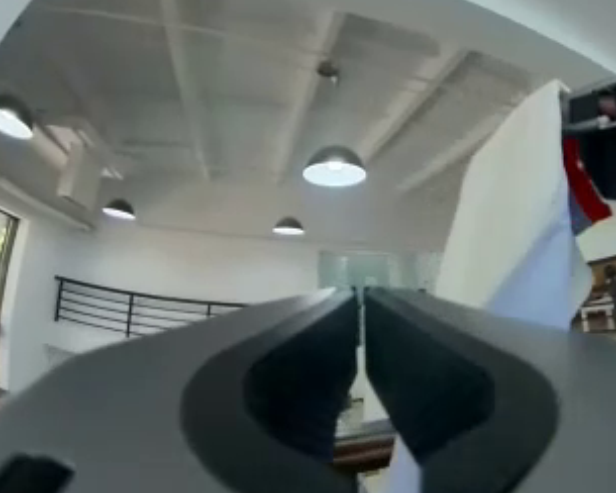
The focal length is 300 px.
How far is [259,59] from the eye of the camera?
2.975 m

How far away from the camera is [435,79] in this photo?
3.027 m

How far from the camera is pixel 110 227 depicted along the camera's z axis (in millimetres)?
5706

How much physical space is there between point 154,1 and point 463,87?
371.5 cm

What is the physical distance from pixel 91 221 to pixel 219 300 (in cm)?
282.3

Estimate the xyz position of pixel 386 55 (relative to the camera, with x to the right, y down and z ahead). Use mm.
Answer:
(846, -2105, 2854)

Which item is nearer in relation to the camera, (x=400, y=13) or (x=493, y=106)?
(x=400, y=13)

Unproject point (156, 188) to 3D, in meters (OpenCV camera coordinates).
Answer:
(-3.038, -0.994, 5.925)

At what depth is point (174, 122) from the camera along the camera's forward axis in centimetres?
420.9

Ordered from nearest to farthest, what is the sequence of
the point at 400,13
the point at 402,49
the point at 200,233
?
the point at 400,13 < the point at 402,49 < the point at 200,233

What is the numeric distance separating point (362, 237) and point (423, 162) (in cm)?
218.6

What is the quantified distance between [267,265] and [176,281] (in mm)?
1769

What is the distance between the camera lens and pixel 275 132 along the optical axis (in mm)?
4541

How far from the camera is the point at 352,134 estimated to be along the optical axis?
185.68 inches

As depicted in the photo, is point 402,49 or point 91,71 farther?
point 91,71

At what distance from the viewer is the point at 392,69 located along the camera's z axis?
3091 millimetres

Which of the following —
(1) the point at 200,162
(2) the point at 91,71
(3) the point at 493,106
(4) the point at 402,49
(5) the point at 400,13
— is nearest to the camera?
(5) the point at 400,13

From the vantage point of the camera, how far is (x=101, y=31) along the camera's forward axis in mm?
2439

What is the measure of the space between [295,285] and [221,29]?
16.484 ft

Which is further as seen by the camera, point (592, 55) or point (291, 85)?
point (291, 85)

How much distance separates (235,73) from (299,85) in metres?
0.807

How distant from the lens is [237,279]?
628.3cm

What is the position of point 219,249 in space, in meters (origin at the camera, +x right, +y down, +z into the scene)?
(-1.741, 0.098, 6.209)
